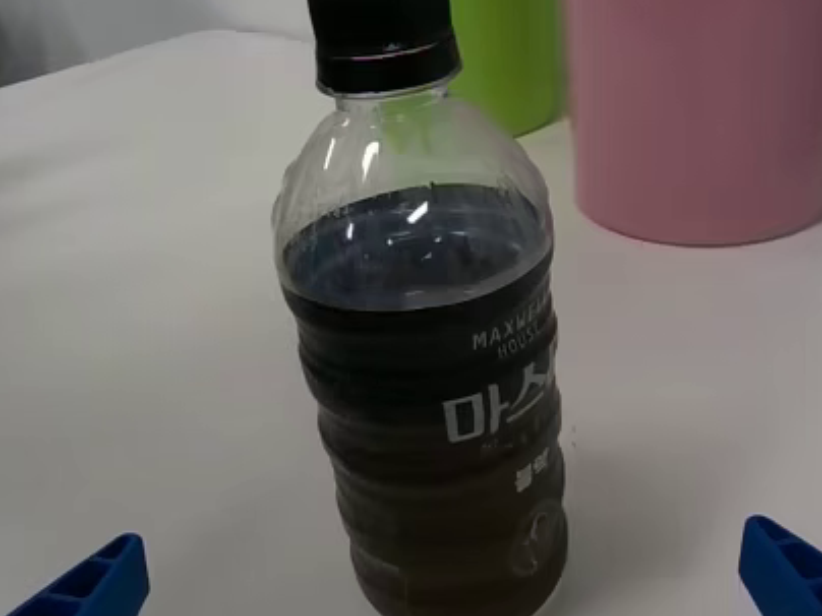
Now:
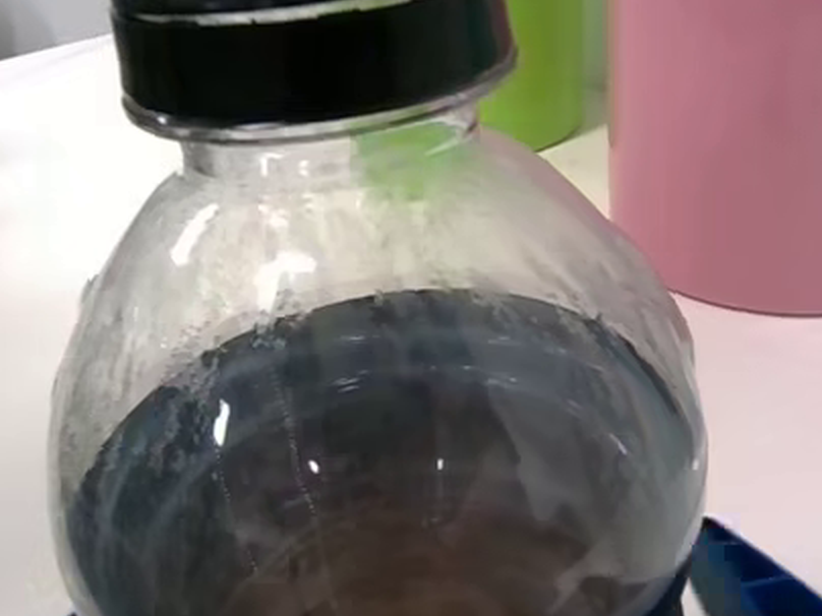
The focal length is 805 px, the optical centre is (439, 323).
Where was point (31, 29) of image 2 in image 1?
[62, 45]
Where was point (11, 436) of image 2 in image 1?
[133, 343]
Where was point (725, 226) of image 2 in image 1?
[652, 178]
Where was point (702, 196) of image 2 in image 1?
[635, 156]
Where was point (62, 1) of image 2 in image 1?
[92, 19]
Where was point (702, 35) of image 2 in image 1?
[627, 39]
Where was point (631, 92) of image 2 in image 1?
[582, 82]
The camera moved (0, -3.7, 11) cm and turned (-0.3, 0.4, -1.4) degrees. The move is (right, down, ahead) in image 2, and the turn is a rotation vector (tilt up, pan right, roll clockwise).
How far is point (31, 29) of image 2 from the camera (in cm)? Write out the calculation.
In image 1: (62, 45)
Lens distortion: small
Without the rotation = (62, 45) rotated by (0.3, -0.4, 1.4) degrees = (61, 30)
Disparity in x = 61 − 31 = 30 px
Pixels from centre = 61 − 439 = -378 px
Depth = (focal length × move right − pixels from centre × move ahead) ÷ disparity = (805 × 0 − (-378) × 11) ÷ 30 = (0 − (-4158)) ÷ 30 = 4158 ÷ 30 = 138.6 cm
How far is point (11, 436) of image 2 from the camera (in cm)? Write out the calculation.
In image 1: (133, 343)
Lens distortion: small
Without the rotation = (133, 343) rotated by (0.3, -0.4, 1.4) degrees = (126, 331)
Disparity in x = 126 − 11 = 115 px
Pixels from centre = 126 − 439 = -313 px
Depth = (focal length × move right − pixels from centre × move ahead) ÷ disparity = (805 × 0 − (-313) × 11) ÷ 115 = (0 − (-3443)) ÷ 115 = 3443 ÷ 115 = 29.9 cm
